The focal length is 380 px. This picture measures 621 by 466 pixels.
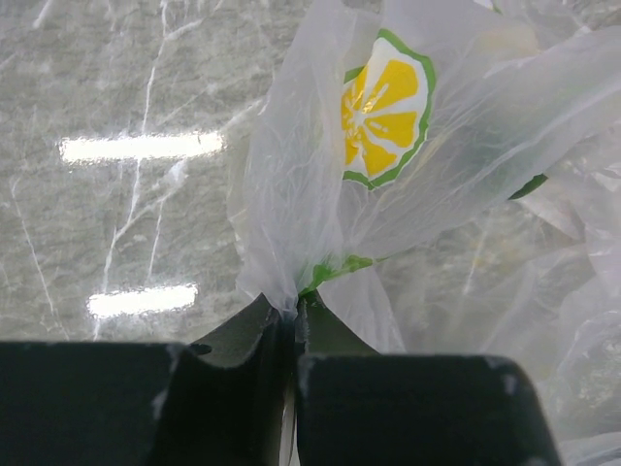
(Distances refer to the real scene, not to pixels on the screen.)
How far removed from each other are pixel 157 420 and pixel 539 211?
1.221 ft

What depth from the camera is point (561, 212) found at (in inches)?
13.20

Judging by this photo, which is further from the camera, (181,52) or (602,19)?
(602,19)

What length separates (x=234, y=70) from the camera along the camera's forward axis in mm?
276

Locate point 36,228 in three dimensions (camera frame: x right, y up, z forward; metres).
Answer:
(-0.194, 0.005, 0.268)

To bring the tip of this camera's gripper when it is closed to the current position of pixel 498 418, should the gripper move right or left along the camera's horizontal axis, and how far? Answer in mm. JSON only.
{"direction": "right", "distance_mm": 21}

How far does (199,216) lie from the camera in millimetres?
285

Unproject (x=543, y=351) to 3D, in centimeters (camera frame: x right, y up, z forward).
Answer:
(21.9, -10.9, 35.1)

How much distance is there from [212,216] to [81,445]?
0.266 meters

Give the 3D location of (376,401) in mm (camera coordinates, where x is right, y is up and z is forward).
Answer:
(6, -13, 31)

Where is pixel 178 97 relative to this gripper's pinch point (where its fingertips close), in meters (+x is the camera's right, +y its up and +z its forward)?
(-0.088, 0.117, 0.123)

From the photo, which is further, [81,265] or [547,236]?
[547,236]

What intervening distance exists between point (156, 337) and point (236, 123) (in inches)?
6.84

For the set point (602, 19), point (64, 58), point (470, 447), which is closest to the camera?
point (470, 447)

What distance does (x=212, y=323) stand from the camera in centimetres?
29.7

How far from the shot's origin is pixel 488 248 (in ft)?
1.077

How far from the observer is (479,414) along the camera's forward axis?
3.0 centimetres

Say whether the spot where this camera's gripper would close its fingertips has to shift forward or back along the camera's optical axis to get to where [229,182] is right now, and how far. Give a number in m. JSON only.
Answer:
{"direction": "forward", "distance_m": 0.136}

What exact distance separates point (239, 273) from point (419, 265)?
149 millimetres

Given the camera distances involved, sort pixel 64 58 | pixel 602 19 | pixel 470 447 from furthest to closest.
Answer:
pixel 602 19 > pixel 64 58 > pixel 470 447

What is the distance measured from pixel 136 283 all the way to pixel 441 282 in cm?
24.7

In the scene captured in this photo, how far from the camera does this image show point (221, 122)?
0.279 metres

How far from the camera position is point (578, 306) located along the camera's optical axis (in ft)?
1.104

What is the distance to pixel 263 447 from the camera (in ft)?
0.241

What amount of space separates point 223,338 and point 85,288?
245 mm

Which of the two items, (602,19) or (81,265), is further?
(602,19)

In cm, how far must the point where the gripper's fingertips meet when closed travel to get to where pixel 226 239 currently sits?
15.3
